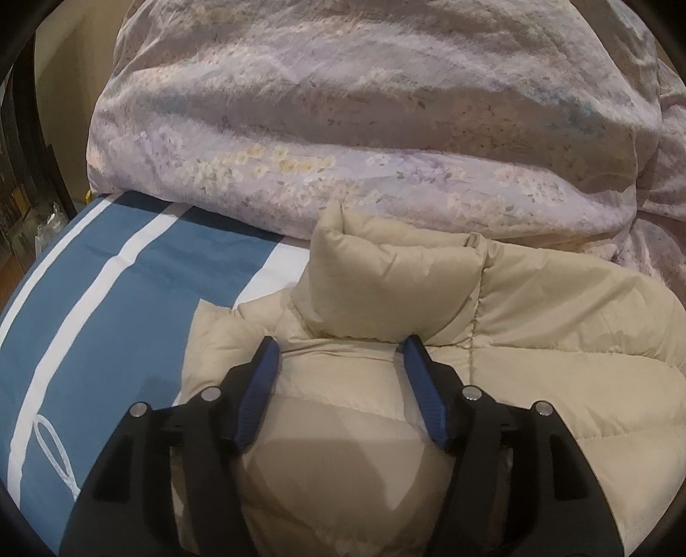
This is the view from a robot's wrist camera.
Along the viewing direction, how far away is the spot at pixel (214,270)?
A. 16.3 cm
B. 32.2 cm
A
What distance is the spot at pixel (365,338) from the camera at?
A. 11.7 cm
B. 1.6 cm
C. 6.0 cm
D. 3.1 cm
A
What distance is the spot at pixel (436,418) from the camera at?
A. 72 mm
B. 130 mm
A
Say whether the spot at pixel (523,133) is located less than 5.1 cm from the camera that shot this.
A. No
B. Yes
A
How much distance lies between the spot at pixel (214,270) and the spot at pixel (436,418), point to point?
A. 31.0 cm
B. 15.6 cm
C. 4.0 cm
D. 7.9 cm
B
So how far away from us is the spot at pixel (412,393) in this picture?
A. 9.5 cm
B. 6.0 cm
A
